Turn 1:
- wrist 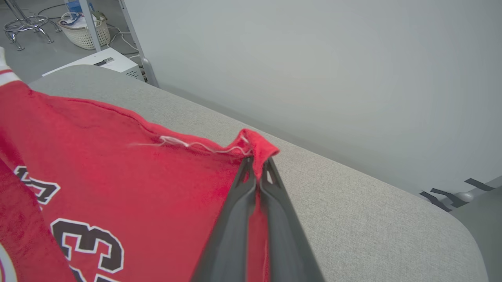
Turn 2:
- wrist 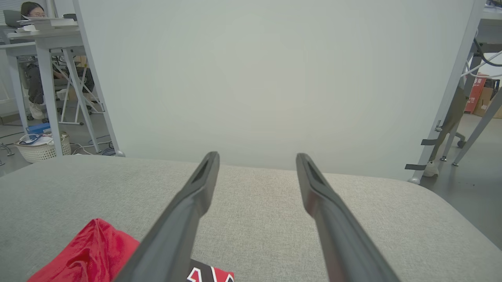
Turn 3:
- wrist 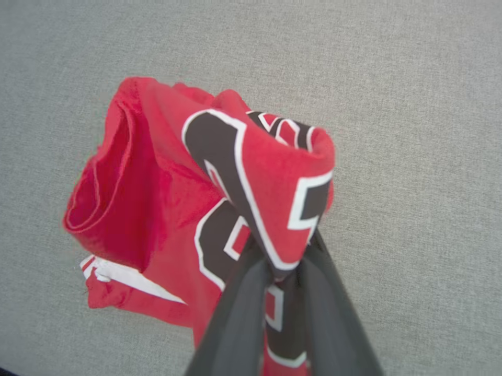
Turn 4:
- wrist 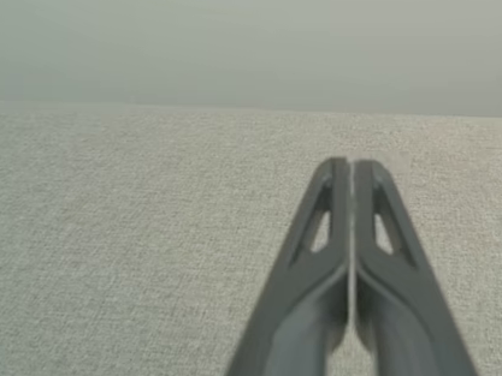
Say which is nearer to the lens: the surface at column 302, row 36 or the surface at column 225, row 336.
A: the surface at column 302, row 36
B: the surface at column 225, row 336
B

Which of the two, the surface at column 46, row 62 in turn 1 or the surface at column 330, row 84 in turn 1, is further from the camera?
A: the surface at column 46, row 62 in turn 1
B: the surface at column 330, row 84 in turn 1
A

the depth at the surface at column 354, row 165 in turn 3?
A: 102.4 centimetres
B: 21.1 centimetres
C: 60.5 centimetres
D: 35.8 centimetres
B

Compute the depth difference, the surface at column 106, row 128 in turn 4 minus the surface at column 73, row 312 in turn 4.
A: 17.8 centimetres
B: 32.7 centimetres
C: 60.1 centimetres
A

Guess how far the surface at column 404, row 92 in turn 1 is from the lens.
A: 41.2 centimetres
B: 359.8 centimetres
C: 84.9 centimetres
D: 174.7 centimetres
A

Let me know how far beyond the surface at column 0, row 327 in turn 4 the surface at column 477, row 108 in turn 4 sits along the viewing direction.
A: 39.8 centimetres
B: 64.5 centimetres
A

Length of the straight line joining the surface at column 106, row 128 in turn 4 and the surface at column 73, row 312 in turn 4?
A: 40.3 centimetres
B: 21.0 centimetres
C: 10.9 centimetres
B

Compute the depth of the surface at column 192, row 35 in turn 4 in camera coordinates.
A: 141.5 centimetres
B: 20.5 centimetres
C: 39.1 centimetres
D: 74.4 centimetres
D

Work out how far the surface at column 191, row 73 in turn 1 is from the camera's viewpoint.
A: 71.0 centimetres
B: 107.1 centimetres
A

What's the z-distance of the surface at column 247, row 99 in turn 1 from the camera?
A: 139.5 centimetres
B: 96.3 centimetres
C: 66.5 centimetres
C

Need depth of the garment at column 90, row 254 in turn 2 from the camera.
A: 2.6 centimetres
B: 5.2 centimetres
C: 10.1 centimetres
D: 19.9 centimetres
D

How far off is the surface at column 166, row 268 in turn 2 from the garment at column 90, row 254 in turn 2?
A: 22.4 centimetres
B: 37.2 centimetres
A

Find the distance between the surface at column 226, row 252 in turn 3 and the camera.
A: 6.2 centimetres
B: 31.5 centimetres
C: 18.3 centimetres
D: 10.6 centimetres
D

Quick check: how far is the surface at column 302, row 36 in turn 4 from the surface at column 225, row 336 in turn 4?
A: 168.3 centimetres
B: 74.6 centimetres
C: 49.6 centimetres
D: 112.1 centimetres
C

